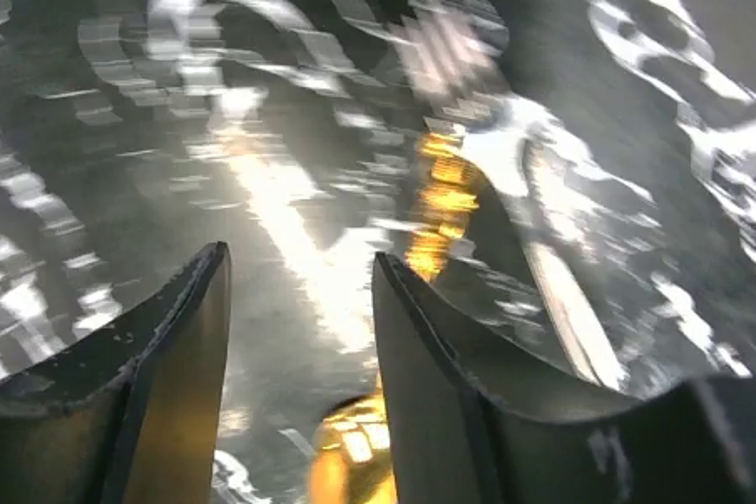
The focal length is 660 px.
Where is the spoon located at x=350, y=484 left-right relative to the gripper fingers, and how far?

0.9 in right to line up with the spoon located at x=350, y=484.

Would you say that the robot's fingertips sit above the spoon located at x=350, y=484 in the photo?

Yes.

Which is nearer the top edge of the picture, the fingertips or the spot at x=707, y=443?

The fingertips are nearer the top of the picture than the spot at x=707, y=443.

